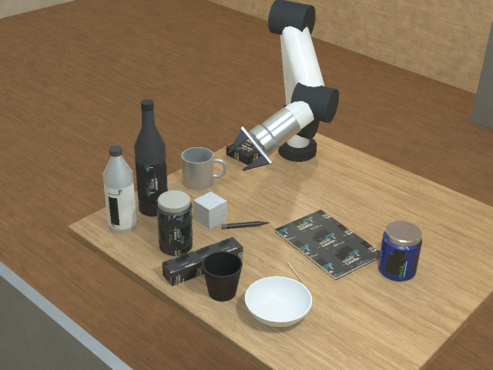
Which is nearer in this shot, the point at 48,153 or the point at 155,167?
the point at 155,167

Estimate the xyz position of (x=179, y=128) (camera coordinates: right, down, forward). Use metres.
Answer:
(-0.333, -0.280, 3.423)

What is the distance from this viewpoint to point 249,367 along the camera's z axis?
6.972 ft

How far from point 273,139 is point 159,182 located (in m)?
0.30

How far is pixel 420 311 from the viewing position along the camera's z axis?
4.843 ft

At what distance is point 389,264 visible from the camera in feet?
5.05

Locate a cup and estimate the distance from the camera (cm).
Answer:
(222, 267), 152.1 cm

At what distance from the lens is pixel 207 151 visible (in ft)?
6.16

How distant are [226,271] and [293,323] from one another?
20.7 centimetres

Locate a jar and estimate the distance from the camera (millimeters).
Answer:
(400, 250), 1507 millimeters

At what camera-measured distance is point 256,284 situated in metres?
1.48

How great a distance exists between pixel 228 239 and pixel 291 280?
0.20 metres

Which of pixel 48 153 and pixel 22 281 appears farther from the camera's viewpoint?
pixel 48 153

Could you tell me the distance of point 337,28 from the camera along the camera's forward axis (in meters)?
4.35

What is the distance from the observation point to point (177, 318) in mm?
2297

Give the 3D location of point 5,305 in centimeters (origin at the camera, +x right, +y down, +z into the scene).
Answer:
(-43.4, 21.6, 124.3)

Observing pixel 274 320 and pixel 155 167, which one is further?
pixel 155 167

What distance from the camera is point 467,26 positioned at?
3716mm

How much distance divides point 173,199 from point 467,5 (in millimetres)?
2679
